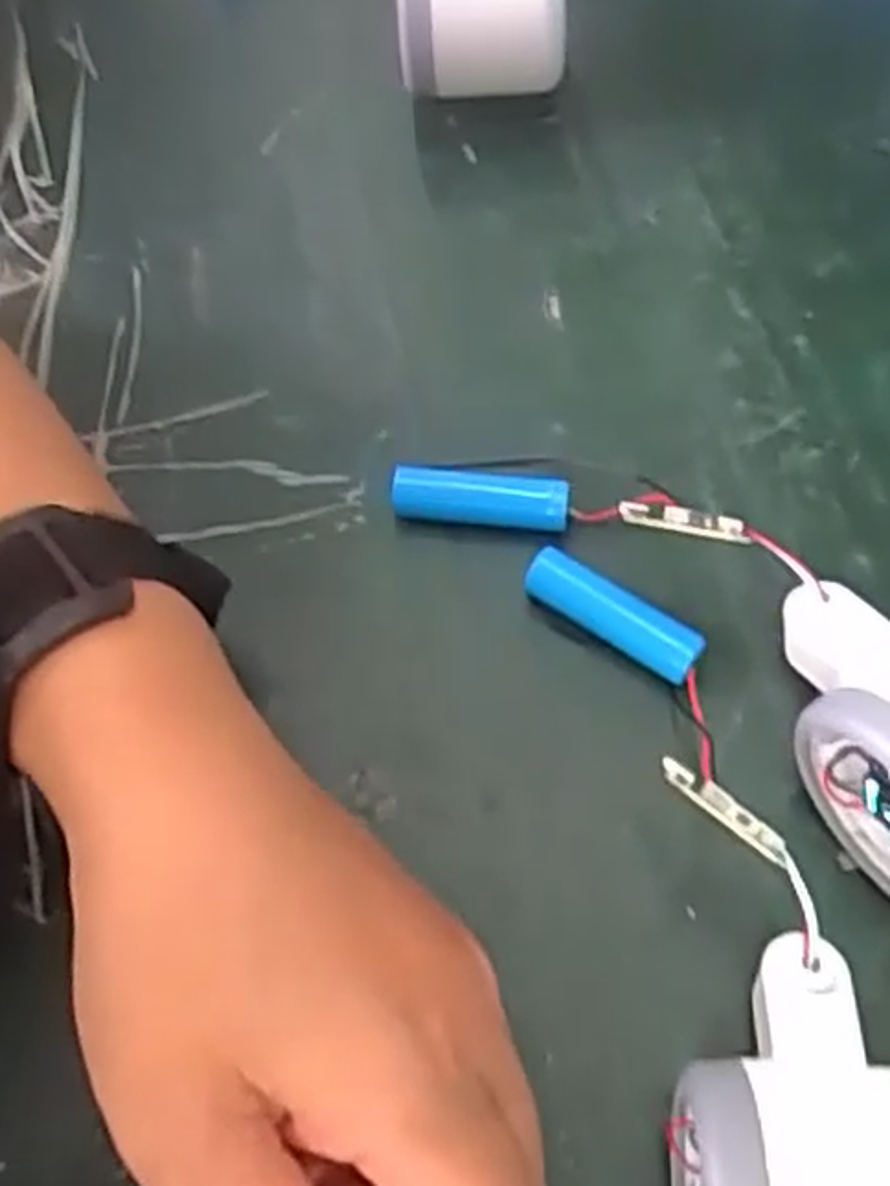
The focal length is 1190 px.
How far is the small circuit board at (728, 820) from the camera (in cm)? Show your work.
Edges: (662, 759), (794, 865)
Physical size ~ 3.6 cm
Size in the image = sqrt((794 - 662)**2 + (865 - 759)**2) = 169 px
Distance = focal length * physical size / size in the image = 1190 * 3.6 / 169 = 25.3 cm
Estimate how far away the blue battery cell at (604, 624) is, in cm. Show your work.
Edges: (527, 566), (696, 666)
Physical size ~ 5.2 cm
Size in the image = sqrt((696 - 527)**2 + (666 - 566)**2) = 196 px
Distance = focal length * physical size / size in the image = 1190 * 5.2 / 196 = 31.6 cm
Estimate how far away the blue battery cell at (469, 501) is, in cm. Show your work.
Edges: (390, 491), (570, 508)
Physical size ~ 5.1 cm
Size in the image = sqrt((570 - 390)**2 + (508 - 491)**2) = 181 px
Distance = focal length * physical size / size in the image = 1190 * 5.1 / 181 = 33.5 cm
